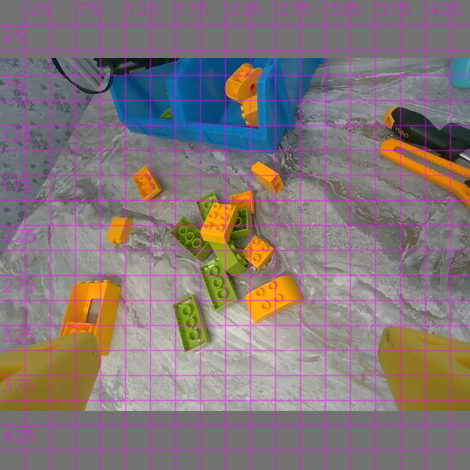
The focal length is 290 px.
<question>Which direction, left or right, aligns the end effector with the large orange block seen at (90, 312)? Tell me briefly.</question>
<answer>Left, I think.</answer>
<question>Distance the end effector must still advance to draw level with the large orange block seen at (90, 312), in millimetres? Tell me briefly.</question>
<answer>Something like 275mm.</answer>
